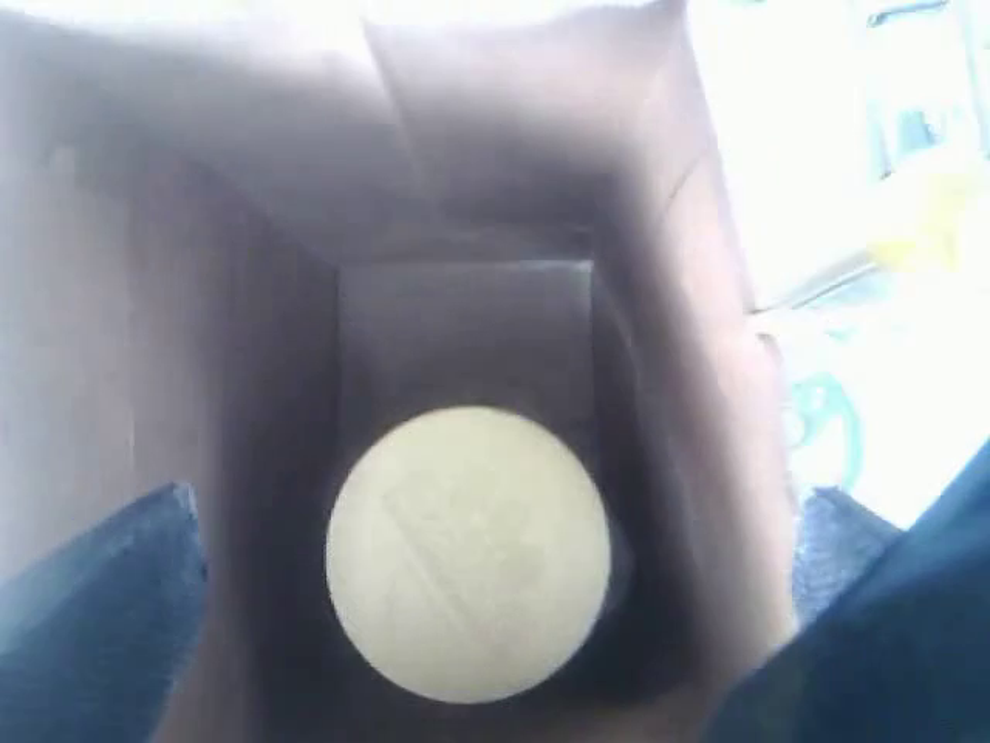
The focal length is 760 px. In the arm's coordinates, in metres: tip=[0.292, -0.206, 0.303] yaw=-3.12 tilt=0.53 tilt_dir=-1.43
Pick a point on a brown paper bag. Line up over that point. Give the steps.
Brown paper bag: pixel (201, 310)
Going straight down, the gripper lands at: (524, 500)
Offset right in the image ≈ -0.108 m
Offset up in the image ≈ 0.062 m
Image right, in the arm's axes = (cos(yaw), sin(yaw)) = (cos(-3.12), sin(-3.12)) = (-1.000, -0.022)
Image up, in the arm's axes = (-sin(yaw), cos(yaw)) = (0.022, -1.000)
Move = offset right · image right + offset up · image up = -0.108 · (-1.000, -0.022) + 0.062 · (0.022, -1.000) = (0.109, -0.060) m
Target = tip + move = (0.292, -0.206) + (0.109, -0.060) = (0.401, -0.266) m
Distance to move = √(0.109² + (-0.060)²) = 0.124 m
Lined up already (within 0.02 m)? 0.124 ≥ 0.02, so no
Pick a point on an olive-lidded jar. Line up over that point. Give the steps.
Olive-lidded jar: pixel (466, 550)
Going straight down, the gripper lands at: (524, 500)
Offset right in the image ≈ -0.019 m
Offset up in the image ≈ -0.017 m
Image right, in the arm's axes = (cos(yaw), sin(yaw)) = (cos(-3.12), sin(-3.12)) = (-1.000, -0.022)
Image up, in the arm's axes = (-sin(yaw), cos(yaw)) = (0.022, -1.000)
Move = offset right · image right + offset up · image up = -0.019 · (-1.000, -0.022) + (-0.017) · (0.022, -1.000) = (0.019, 0.017) m
Target = tip + move = (0.292, -0.206) + (0.019, 0.017) = (0.311, -0.189) m
Distance to move = √(0.019² + 0.017²) = 0.025 m
Lined up already (within 0.02 m)? 0.025 ≥ 0.02, so no
